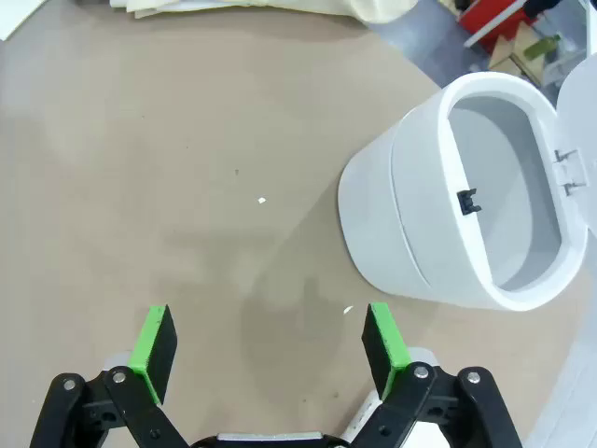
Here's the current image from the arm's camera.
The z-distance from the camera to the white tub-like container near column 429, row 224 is 15.9 cm.
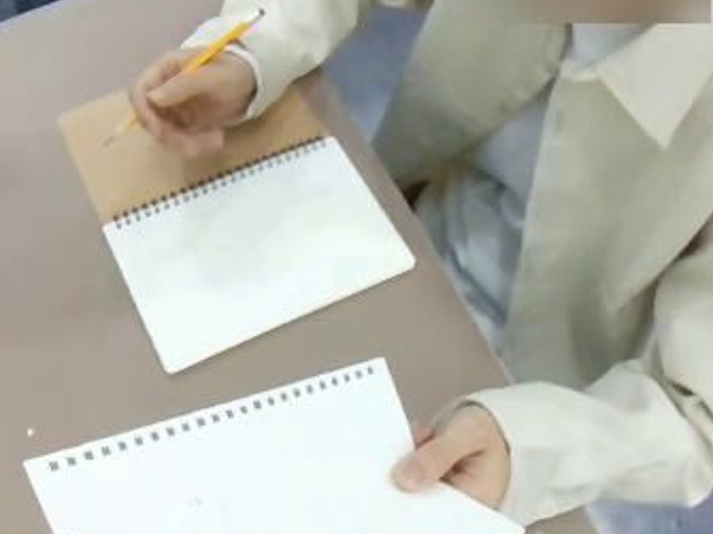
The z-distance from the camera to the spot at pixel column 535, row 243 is 62.3 cm.
